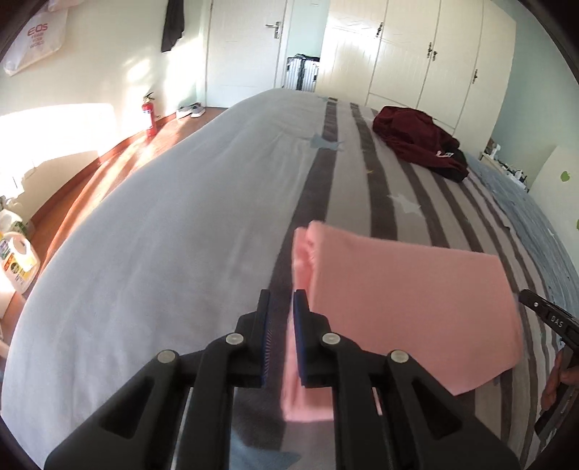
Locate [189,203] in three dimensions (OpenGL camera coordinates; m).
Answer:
(-0.120, 0.042, -0.264)

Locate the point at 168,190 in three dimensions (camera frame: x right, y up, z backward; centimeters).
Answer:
(-16.2, 6.4, -27.8)

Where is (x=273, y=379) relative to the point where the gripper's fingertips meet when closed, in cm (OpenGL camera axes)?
(-0.7, -7.1, -1.0)

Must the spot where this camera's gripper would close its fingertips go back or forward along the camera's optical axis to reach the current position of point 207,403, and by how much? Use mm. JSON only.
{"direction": "back", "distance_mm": 85}

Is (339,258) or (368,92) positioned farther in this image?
(368,92)

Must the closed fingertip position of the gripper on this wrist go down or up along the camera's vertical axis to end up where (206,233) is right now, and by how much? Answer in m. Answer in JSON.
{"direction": "up", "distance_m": 0.038}

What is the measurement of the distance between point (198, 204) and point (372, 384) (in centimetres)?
26.3

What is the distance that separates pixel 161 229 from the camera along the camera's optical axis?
0.744 feet

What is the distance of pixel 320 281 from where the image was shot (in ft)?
0.554

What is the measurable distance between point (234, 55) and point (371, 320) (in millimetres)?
2474

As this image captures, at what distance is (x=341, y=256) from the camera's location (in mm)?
192

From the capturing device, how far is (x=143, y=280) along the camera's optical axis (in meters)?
0.180

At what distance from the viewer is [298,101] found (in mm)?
737

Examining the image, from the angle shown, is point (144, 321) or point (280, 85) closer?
point (144, 321)

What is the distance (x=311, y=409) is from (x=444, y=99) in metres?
1.945

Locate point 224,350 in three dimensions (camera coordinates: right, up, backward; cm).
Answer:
(-2.0, -3.9, -6.7)

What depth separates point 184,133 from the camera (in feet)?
5.029

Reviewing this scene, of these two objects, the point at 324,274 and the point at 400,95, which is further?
the point at 400,95

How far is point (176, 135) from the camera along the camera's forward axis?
150.0cm

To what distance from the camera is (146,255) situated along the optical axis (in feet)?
0.655

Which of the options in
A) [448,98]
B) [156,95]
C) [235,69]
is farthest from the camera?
[235,69]

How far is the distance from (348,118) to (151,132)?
5.285 ft

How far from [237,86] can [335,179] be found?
2.215 metres

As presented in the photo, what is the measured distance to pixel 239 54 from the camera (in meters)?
1.637

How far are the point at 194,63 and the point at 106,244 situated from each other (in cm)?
245.1

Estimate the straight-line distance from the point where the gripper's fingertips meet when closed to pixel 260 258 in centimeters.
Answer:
9.4

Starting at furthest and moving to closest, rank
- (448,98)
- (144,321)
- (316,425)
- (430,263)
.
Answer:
(448,98)
(430,263)
(144,321)
(316,425)
